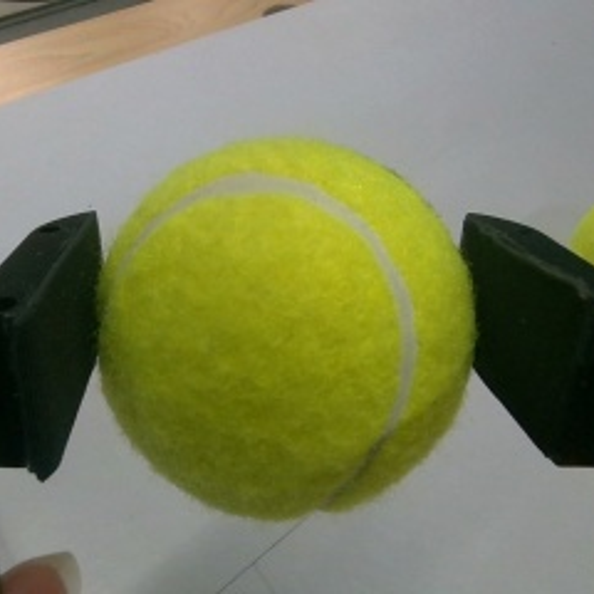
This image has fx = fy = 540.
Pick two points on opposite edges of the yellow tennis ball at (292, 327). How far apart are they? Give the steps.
Physical span ≈ 6.5 cm
Edge pixels: (102, 327), (473, 327)
Span in the image = 473 − 102 = 371 px
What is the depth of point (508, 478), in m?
0.22
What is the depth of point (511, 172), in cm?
33.9
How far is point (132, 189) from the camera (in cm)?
29.9
